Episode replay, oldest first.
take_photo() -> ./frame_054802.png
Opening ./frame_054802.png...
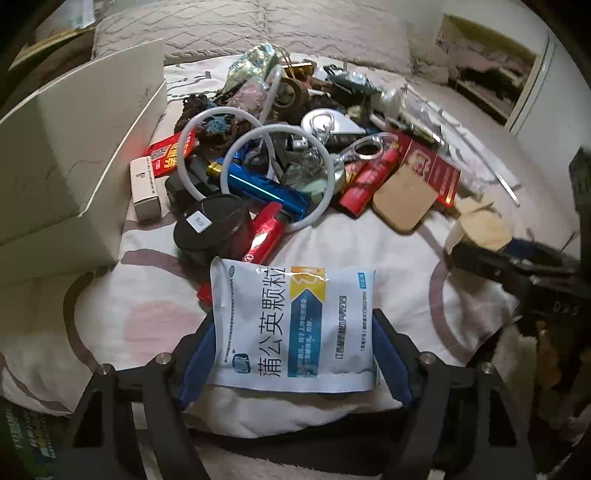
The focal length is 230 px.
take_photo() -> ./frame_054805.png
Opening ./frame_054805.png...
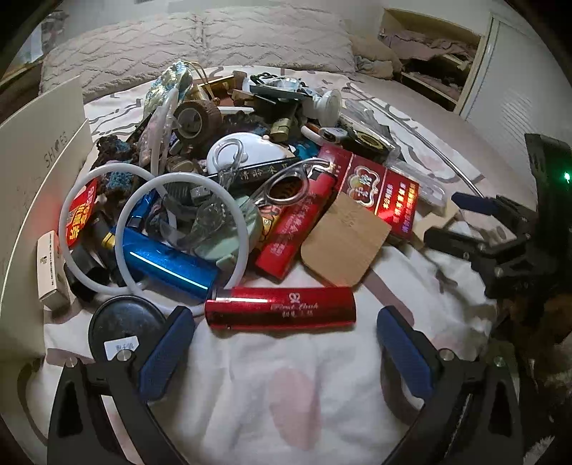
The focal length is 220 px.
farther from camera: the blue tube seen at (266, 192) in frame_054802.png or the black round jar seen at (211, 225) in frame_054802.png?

Farther: the blue tube

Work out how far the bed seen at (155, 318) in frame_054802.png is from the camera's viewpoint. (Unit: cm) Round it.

The camera is 11 cm from the bed seen at (155, 318) in frame_054802.png.

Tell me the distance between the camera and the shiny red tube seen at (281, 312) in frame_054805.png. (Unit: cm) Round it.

Looks like 11 cm.

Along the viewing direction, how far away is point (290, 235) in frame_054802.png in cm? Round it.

About 15 cm.

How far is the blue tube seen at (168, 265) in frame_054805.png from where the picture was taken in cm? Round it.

12 cm or so.

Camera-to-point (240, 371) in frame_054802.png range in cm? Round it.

10 cm from the camera.

